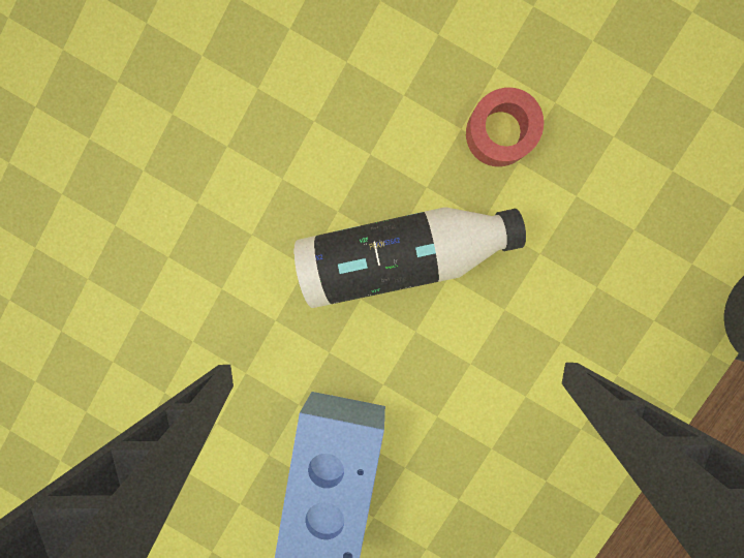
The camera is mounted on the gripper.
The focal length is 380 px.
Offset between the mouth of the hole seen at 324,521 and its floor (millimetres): 6
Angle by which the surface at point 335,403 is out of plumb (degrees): 0
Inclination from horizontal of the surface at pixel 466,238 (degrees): 24
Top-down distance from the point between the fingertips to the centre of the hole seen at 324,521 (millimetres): 175
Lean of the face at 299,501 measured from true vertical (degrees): 90
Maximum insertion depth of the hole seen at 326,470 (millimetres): 10
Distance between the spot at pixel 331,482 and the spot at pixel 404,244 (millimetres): 193
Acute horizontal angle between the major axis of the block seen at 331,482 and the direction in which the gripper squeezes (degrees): 80
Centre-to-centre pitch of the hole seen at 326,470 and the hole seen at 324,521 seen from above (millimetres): 40
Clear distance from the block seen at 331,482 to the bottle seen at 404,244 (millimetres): 78
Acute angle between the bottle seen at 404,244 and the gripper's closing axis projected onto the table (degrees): 12
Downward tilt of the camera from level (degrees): 85
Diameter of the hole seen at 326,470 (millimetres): 28
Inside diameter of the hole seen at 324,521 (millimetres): 30
